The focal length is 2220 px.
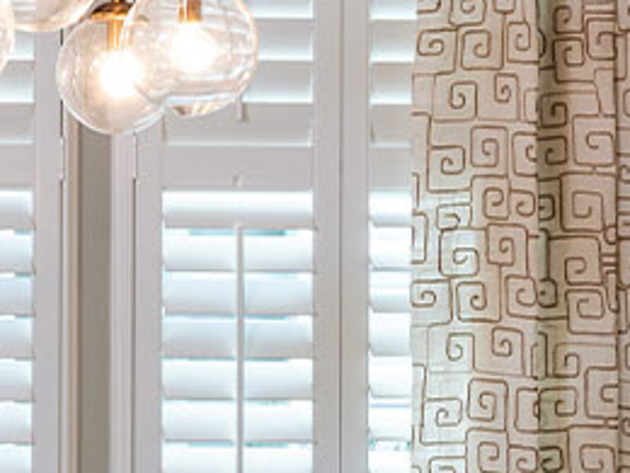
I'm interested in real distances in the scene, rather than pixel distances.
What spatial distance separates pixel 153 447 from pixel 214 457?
0.34 ft

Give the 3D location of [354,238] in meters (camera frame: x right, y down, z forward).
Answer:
(0.07, 0.00, 3.78)

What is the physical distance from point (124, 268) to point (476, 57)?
685 millimetres

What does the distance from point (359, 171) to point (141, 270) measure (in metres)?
0.41

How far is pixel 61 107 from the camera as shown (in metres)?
3.75

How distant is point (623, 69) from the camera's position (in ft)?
12.0

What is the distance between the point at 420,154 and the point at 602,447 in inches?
22.2

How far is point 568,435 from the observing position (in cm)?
364

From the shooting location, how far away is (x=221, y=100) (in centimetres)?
229

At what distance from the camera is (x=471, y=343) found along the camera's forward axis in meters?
3.63

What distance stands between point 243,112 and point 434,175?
355mm

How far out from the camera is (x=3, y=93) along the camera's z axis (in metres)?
3.75

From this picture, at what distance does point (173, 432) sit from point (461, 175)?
651mm

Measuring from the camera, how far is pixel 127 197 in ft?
12.3

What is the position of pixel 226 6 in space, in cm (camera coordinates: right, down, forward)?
(-9, -23, 225)

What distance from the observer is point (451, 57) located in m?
3.66

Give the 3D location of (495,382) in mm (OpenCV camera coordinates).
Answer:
(292, 236, 3604)

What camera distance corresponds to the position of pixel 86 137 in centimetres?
377
